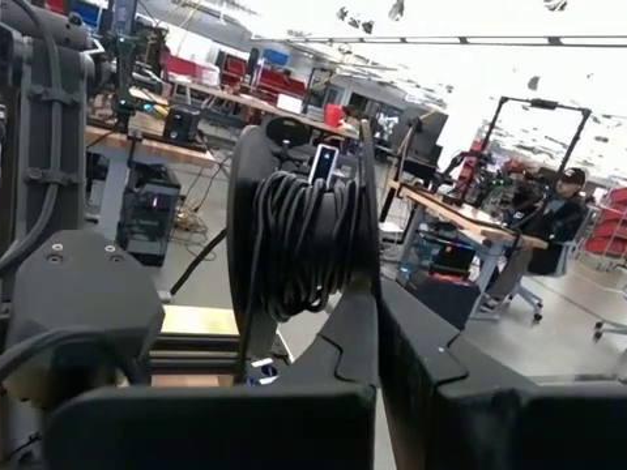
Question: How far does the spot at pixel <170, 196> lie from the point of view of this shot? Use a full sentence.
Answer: Looking through the camera, the spot at pixel <170, 196> is about 248.8 centimetres away.

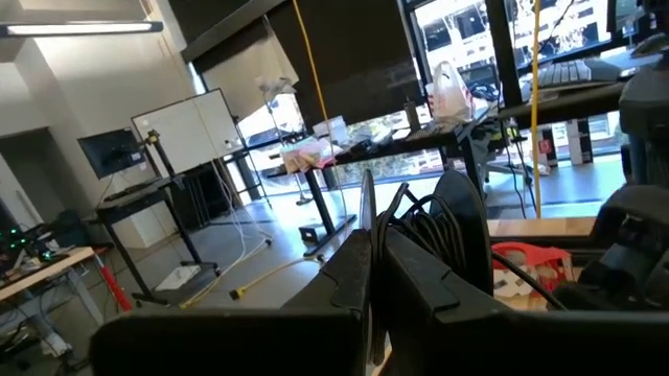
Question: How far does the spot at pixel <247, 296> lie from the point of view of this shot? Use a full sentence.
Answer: Looking through the camera, the spot at pixel <247, 296> is about 262.7 centimetres away.

